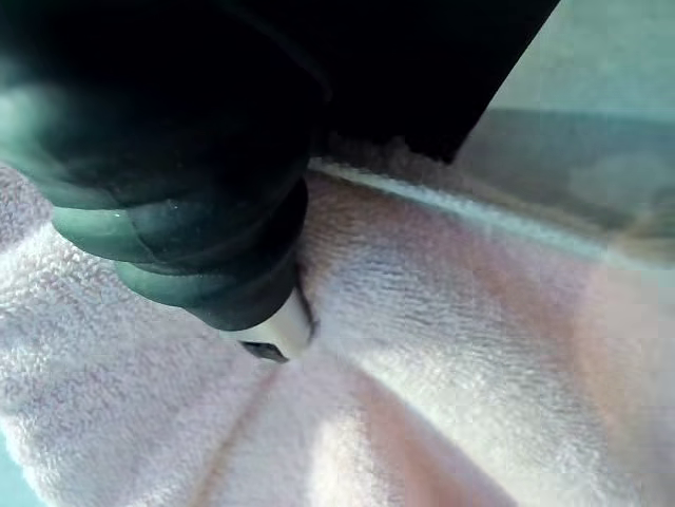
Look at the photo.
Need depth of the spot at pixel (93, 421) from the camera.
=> Somewhere near 91 millimetres.
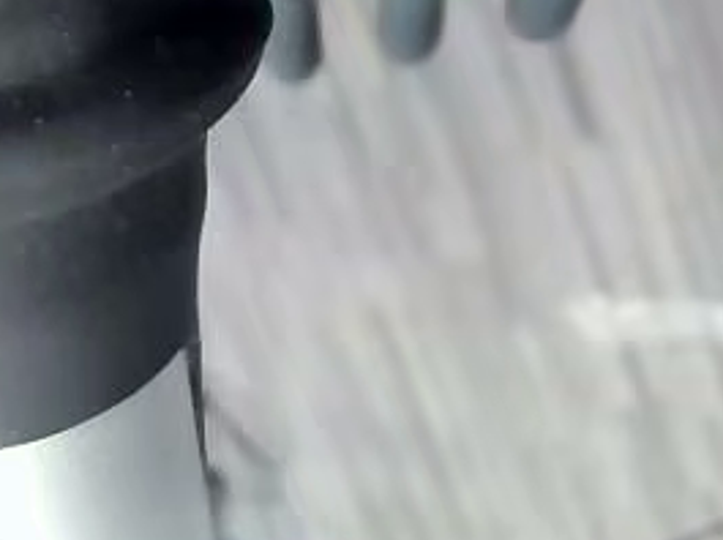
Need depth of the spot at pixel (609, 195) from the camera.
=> Somewhere near 898 millimetres.
